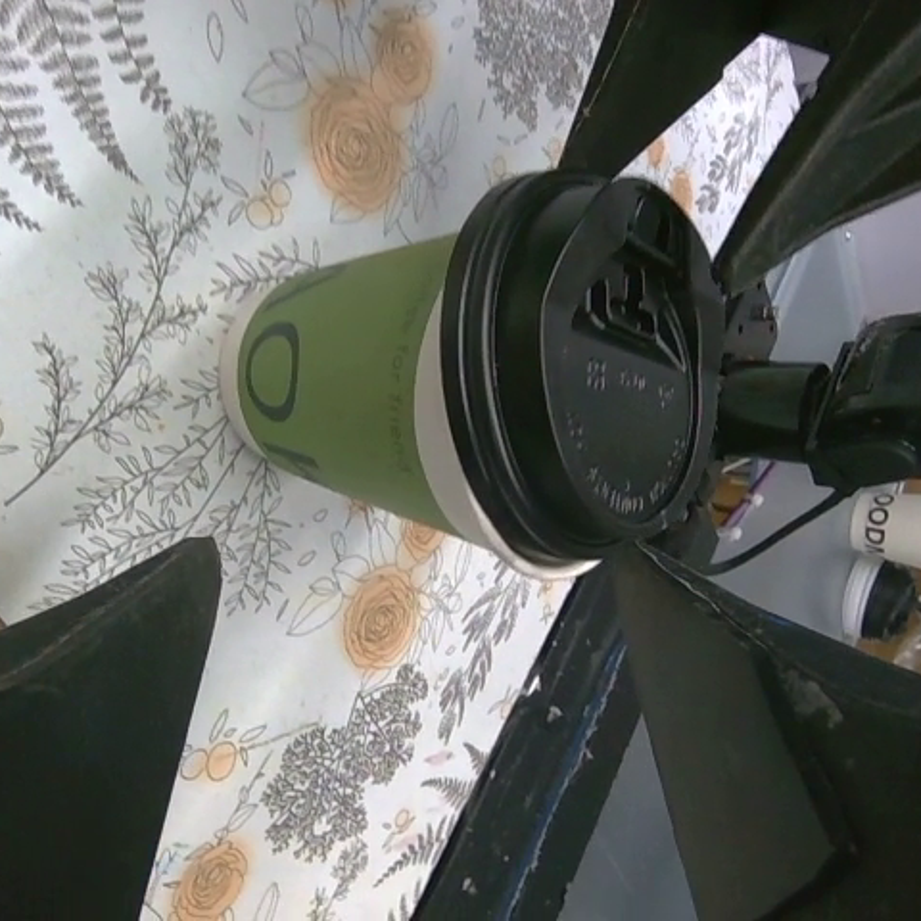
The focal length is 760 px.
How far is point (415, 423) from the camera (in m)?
0.152
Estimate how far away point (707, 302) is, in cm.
18.2
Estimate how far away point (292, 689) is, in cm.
26.3
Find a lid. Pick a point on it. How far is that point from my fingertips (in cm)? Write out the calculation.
Where the fingertips would meet: pixel (417, 558), depth ≈ 14.9 cm
Lid: pixel (582, 298), depth ≈ 14.7 cm
Forward = object depth - fingertip depth = 14.7 - 14.9 = -0.2 cm
Right of the fingertips ≈ 3.2 cm
Down from the fingertips ≈ -5.1 cm
Total distance = √(forward² + right² + down²) = √((-0.2)² + 3.2² + (-5.1)²) = 6.0 cm
